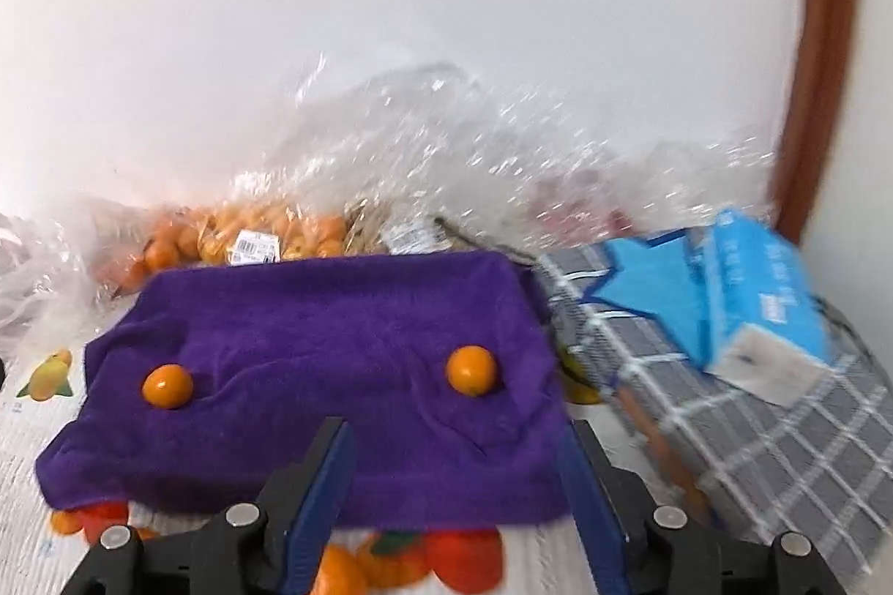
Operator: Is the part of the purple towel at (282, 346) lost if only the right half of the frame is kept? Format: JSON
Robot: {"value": "yes"}
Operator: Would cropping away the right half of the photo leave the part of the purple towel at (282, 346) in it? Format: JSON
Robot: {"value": "yes"}
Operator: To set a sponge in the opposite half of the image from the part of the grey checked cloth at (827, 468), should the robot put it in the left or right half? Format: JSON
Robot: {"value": "left"}
